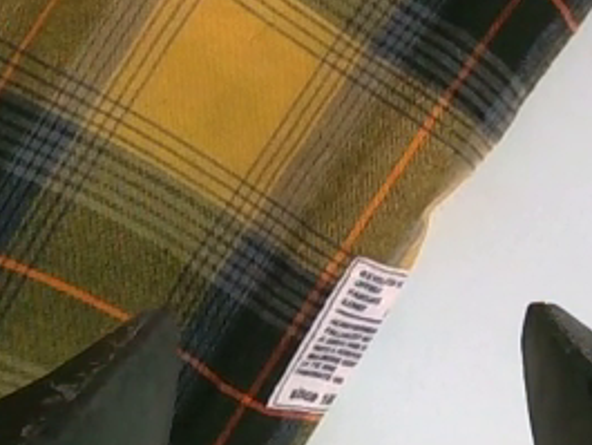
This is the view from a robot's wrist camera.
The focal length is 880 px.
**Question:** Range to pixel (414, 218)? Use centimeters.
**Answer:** Somewhere near 23.7 centimeters.

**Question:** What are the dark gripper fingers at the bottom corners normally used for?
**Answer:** Grasping and holding objects.

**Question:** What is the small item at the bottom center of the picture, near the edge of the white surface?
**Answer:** It is a white tag with dark printed text.

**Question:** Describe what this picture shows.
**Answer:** A piece of plaid fabric in yellow, green, dark blue and orange, with a printed white label at its edge, lies on a white surface between two dark gripper fingers.

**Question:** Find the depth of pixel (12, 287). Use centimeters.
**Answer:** Close to 23.0 centimeters.

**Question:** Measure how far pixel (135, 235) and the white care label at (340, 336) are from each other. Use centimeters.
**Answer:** That's roughly 6.3 centimeters.

